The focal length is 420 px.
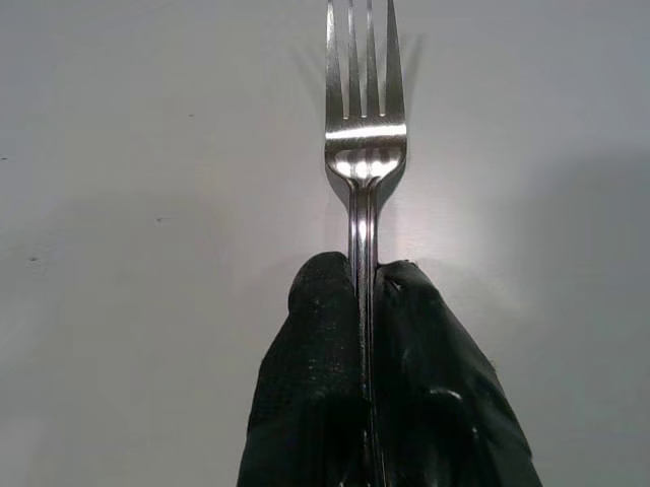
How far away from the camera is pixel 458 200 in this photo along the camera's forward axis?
119 mm

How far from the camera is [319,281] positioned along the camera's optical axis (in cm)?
8.4

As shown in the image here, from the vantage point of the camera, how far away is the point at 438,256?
0.115m

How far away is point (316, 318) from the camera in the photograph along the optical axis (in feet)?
0.228

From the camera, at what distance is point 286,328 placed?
0.069 metres

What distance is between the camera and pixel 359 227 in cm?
10.7

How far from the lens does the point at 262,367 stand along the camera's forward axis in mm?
67

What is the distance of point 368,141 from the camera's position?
0.376ft

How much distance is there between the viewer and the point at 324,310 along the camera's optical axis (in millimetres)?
72

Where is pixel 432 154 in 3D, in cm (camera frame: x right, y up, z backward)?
(3.1, 2.7, -12.4)
